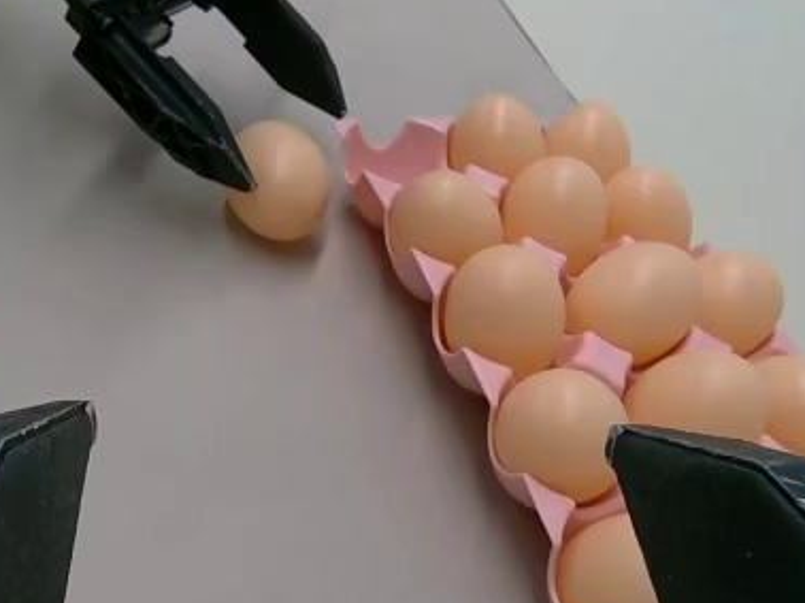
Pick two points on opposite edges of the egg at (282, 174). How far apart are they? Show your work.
True span ≈ 4.5 cm
Edges: (271, 241), (291, 125)
Apparent span = sqrt((291 - 271)^2 + (241 - 125)^2) = 118 px
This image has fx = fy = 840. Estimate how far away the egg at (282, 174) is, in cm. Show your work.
Depth = focal length * true span / apparent span = 840 * 4.5 / 118 = 32.0 cm
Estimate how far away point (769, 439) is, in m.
0.270
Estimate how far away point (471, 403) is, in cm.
29.5
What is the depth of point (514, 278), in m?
0.265
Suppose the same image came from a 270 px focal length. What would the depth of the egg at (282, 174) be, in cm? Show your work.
Depth = focal length * true span / apparent span = 270 * 4.5 / 118 = 10.3 cm
